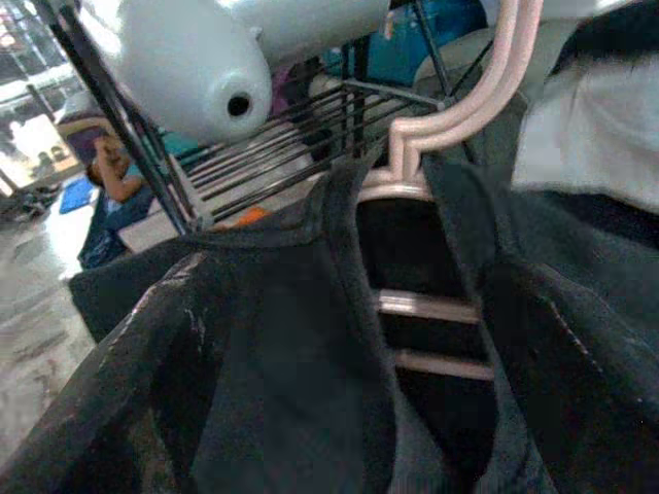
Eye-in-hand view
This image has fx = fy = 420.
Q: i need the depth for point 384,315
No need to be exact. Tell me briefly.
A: The camera is 17 centimeters from point 384,315.
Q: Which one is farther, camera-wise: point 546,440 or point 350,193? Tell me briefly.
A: Point 350,193 is the farther one.
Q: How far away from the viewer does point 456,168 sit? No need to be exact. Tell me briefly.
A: Roughly 13 centimeters from the viewpoint.
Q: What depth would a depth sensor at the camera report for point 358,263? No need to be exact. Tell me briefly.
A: Point 358,263 sits about 15 centimeters away.
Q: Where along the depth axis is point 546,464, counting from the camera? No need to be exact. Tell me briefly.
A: I'd estimate 7 centimeters.
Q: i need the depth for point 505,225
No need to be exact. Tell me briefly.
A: It's 13 centimeters away.
